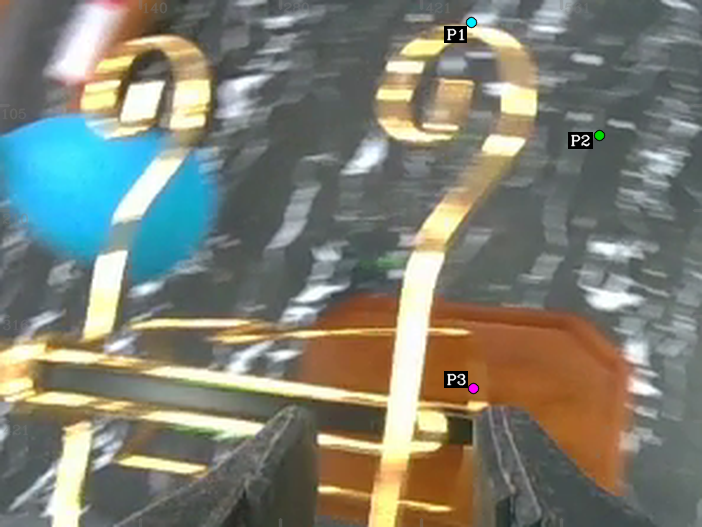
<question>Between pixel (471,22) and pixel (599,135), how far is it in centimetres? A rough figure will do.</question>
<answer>12 cm</answer>
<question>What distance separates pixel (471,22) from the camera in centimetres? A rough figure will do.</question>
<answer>60 cm</answer>
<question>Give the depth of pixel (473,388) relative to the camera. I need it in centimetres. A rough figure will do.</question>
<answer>53 cm</answer>
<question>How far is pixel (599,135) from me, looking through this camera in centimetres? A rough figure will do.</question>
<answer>54 cm</answer>
